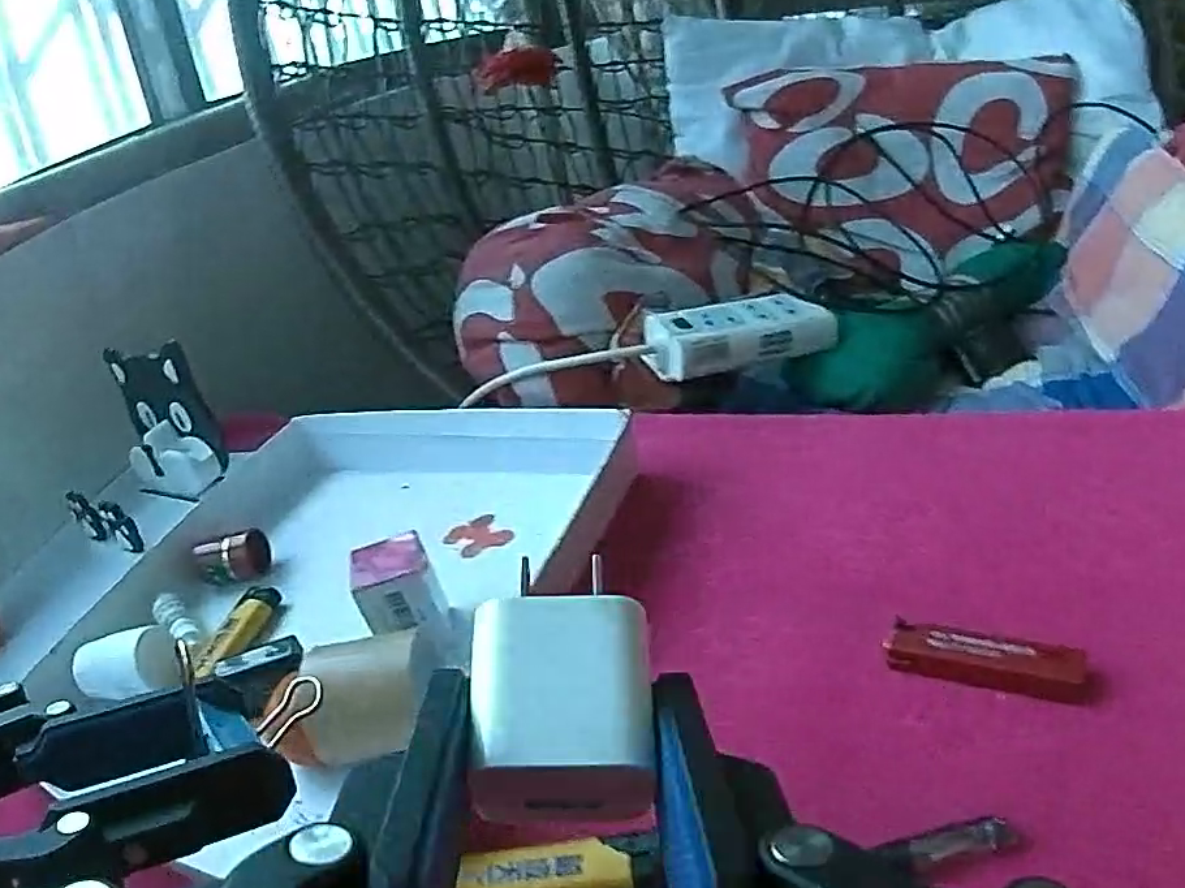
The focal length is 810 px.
Q1. So how far away from us is the white charger near <564, 698> in this picture?
a) 24 cm
b) 111 cm
c) 51 cm
d) 11 cm
A1. d

Q2. check: width of the white charger near <564, 698> < 1.1 cm?
a) Yes
b) No
A2. b

